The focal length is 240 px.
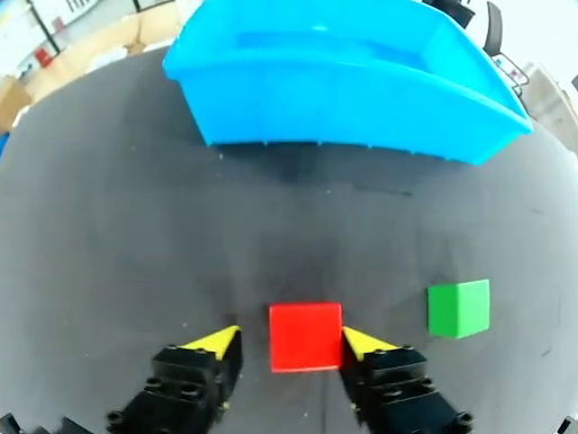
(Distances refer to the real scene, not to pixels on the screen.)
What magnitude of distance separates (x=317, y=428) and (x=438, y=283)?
4.59 inches

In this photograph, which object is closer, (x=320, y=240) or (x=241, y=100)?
(x=241, y=100)

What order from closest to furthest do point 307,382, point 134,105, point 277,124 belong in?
point 307,382
point 277,124
point 134,105

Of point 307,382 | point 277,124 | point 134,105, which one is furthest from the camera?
point 134,105

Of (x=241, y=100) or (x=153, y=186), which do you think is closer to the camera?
(x=241, y=100)

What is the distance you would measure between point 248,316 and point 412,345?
99mm

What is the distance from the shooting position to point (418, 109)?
108 millimetres

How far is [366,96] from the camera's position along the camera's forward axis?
10.4 centimetres

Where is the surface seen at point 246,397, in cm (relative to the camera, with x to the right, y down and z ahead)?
(-2.3, 9.6, 9.9)

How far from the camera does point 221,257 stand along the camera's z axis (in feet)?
0.403

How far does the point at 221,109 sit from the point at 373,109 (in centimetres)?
8.1

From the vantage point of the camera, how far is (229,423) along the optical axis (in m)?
0.093

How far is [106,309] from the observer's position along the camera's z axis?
0.106m

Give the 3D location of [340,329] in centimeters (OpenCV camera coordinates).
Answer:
(2.2, 4.8, 9.2)

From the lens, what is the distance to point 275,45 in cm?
18.0

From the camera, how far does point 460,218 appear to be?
0.141 m

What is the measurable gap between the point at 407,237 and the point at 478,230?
73mm

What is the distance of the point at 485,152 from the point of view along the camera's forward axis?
5.26 inches

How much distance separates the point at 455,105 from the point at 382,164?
0.065 m

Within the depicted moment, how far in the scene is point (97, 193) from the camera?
128 mm

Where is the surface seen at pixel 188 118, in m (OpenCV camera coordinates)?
(-0.072, -0.073, 0.152)

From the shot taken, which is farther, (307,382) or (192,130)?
(192,130)

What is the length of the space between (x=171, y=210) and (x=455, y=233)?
0.614ft
